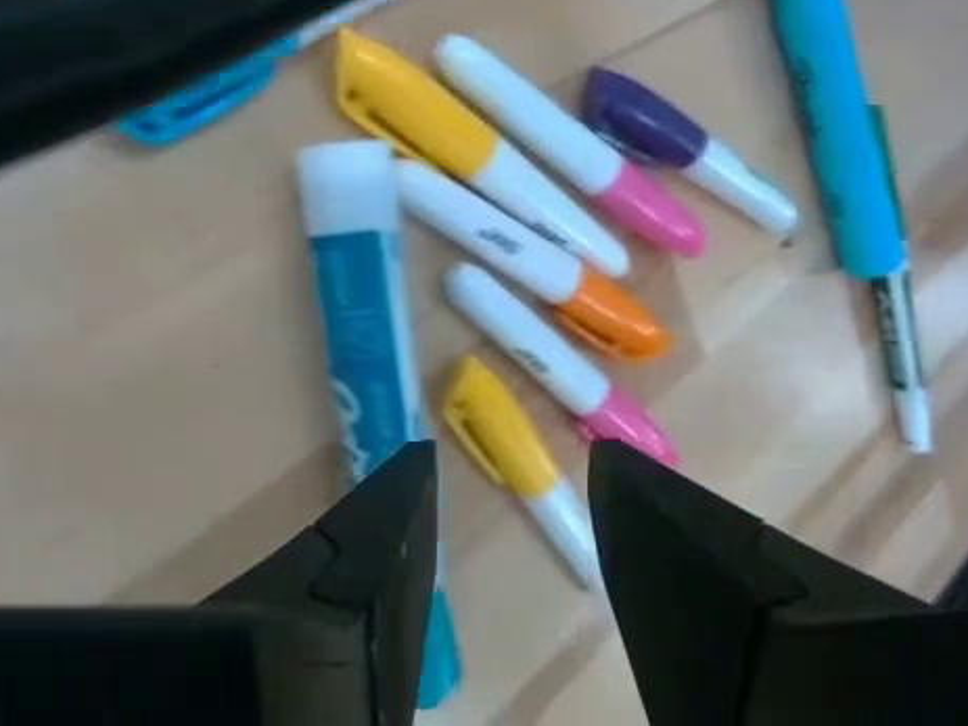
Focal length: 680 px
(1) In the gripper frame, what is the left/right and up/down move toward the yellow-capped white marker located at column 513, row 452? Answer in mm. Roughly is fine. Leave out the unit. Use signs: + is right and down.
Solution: (3, 21)
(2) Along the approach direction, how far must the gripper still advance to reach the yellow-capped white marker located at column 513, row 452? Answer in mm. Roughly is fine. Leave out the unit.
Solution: 46
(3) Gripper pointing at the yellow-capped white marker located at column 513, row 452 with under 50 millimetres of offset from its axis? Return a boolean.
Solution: true
